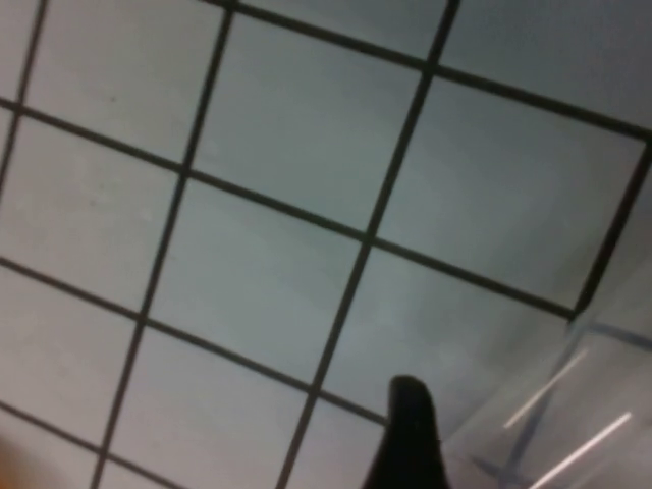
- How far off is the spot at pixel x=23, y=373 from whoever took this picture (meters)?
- It's about 0.193m away.
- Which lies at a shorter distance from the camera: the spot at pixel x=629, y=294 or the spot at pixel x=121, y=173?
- That would be the spot at pixel x=629, y=294.
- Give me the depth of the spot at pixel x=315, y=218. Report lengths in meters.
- 0.168m, roughly.
